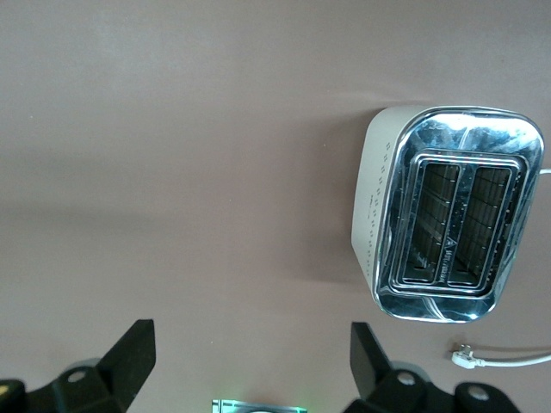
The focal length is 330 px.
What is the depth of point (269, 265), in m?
0.582
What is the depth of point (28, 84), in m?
0.507
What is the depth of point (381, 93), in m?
0.489
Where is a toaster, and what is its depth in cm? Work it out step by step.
Location: (448, 174)
Edges: (427, 320), (459, 106)
Apparent span = √((459 - 427)² + (320 - 106)²) = 216 px
Real span ≈ 24.3 cm
Distance from the camera = focal length · real span / apparent span = 330 · 24.3 / 216 = 37.1 cm
